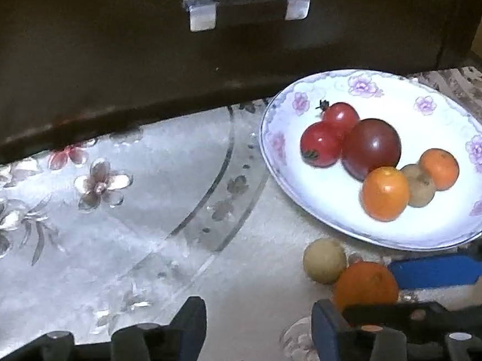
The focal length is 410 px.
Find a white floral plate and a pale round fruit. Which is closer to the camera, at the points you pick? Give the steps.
White floral plate: at (300, 166), depth ≈ 28.2 cm
Pale round fruit: at (324, 261), depth ≈ 22.4 cm
Depths: 22.4 < 28.2
Closer to the camera: pale round fruit
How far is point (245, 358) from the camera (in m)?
0.204
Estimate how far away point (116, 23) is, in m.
0.246
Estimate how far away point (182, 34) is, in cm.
27.3
